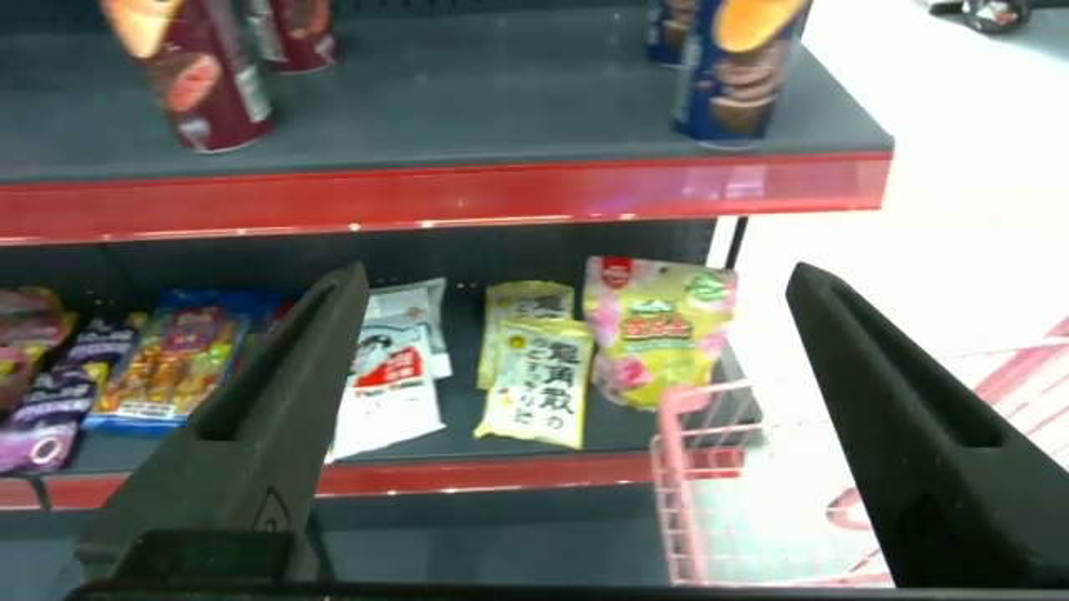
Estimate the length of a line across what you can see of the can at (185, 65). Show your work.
True size ≈ 6.3 cm
Endpoints: (152, 85), (237, 35)
Apparent size = √((237 - 152)² + (85 - 35)²) = 99 px
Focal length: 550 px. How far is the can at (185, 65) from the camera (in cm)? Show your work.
Depth = focal length × true size / apparent size = 550 × 6.3 / 99 = 35.0 cm
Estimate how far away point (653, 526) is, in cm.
100.3
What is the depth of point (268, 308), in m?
0.832
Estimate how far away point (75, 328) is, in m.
0.841
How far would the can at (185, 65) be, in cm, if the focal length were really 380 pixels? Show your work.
Depth = focal length × true size / apparent size = 380 × 6.3 / 99 = 24.2 cm
